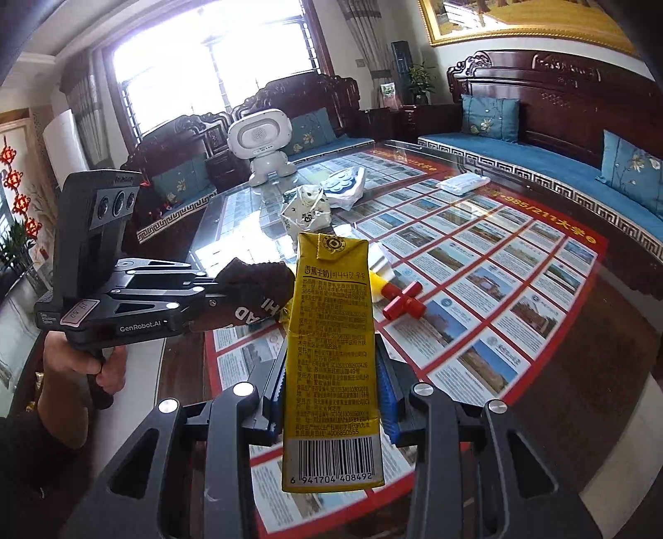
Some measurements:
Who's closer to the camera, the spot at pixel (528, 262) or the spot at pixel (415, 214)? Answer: The closer one is the spot at pixel (528, 262).
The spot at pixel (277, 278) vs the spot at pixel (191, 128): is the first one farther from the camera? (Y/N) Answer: N
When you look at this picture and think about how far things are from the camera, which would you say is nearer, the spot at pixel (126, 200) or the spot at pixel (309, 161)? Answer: the spot at pixel (126, 200)
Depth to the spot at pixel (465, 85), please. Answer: I'd say 1331 mm.
